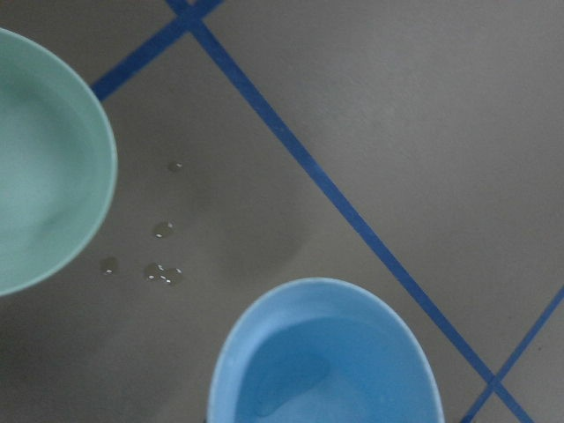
A string stretched from the surface at (167,166) to the surface at (526,46) would measure thirteen inches.
The nearer to the camera, of the surface at (526,46) and the surface at (335,85), is the surface at (335,85).
The camera is separated from the surface at (193,143) by ten inches.
From where the picture was taken, the surface at (169,239) is about ten inches away.
The surface at (466,197) is more remote from the camera than the surface at (167,166) by three inches.
The estimated distance from the surface at (178,404) to the surface at (335,85) is ten inches.
In camera coordinates, the surface at (178,404) has a depth of ten inches.
The surface at (169,239) and the surface at (466,197) sit about nine inches from each other.
